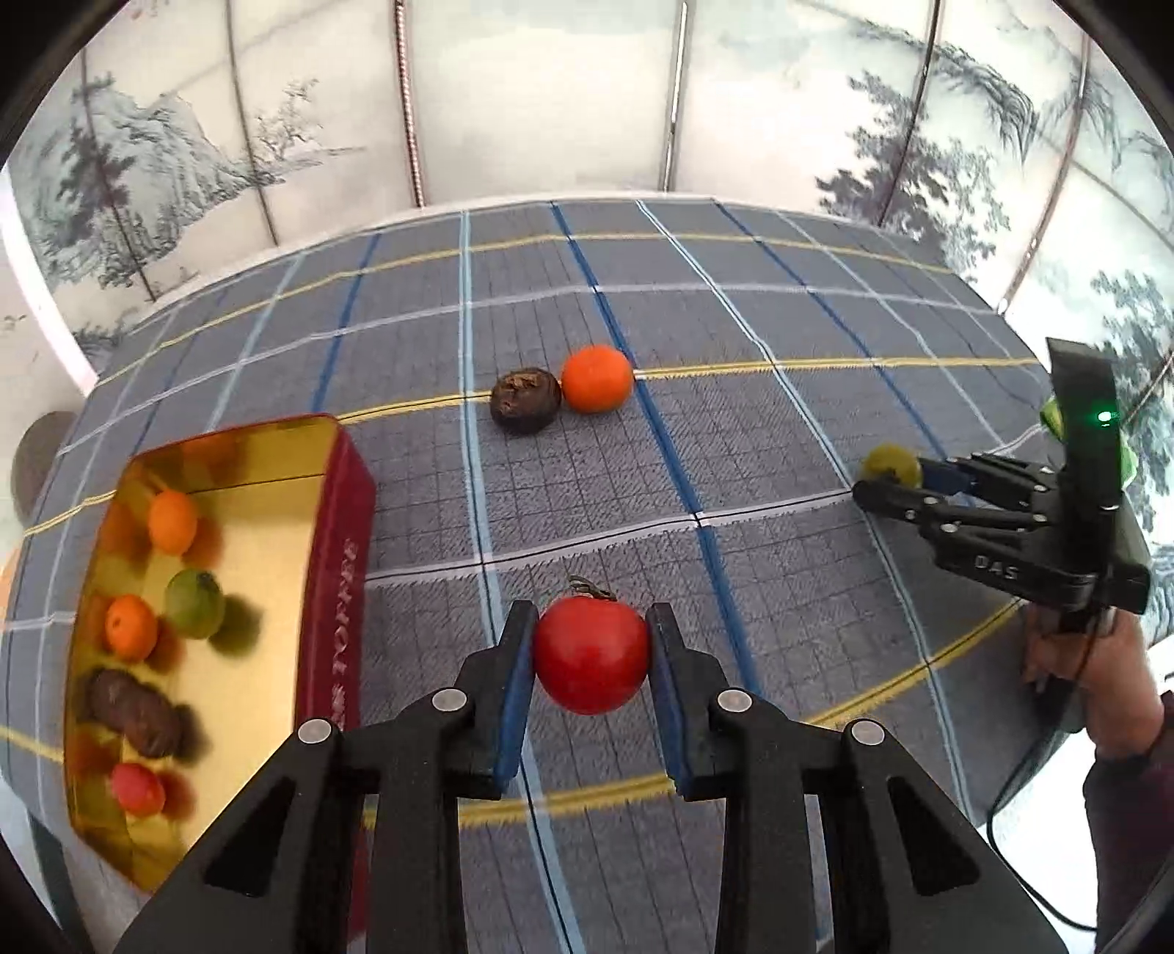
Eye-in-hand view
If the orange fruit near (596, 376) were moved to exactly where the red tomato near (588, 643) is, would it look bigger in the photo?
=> yes
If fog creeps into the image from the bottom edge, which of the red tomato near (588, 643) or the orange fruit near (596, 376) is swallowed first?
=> the red tomato
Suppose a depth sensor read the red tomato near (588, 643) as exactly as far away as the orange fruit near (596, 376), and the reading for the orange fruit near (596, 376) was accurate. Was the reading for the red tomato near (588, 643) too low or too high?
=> too high
